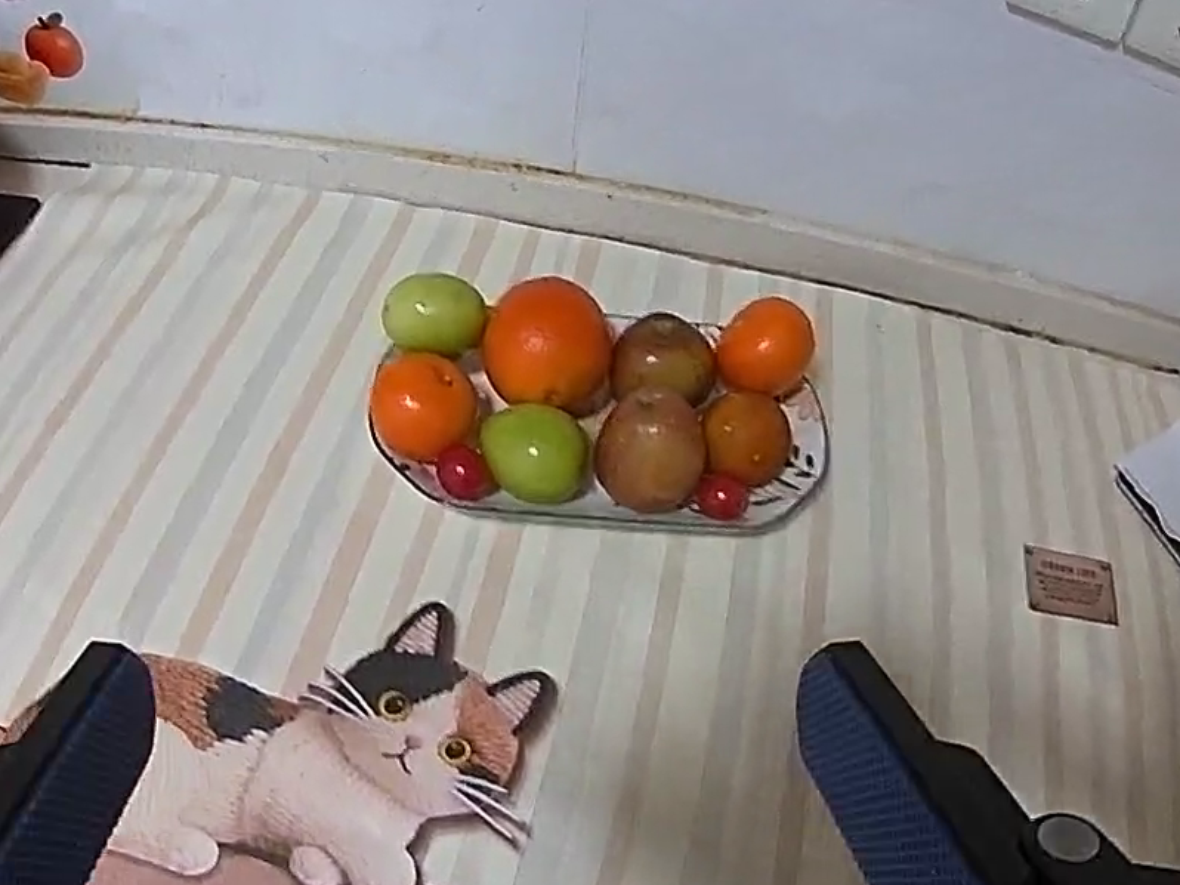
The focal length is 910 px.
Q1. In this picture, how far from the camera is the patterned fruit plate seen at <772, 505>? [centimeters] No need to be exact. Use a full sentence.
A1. Relative to the camera, the patterned fruit plate seen at <772, 505> sits at a depth of 50 centimeters.

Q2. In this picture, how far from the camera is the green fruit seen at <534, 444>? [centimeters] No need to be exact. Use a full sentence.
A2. Relative to the camera, the green fruit seen at <534, 444> sits at a depth of 49 centimeters.

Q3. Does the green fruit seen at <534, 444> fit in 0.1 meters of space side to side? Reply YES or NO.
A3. YES

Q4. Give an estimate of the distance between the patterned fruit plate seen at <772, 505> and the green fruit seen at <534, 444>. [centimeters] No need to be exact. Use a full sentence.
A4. The straight-line distance between the patterned fruit plate seen at <772, 505> and the green fruit seen at <534, 444> is 15 centimeters.

